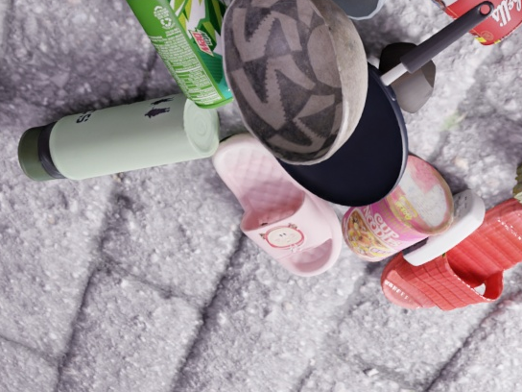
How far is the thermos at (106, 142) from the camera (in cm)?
100.4
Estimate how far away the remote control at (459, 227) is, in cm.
101.3
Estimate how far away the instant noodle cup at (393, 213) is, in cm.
99.9
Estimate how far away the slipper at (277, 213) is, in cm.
104.1
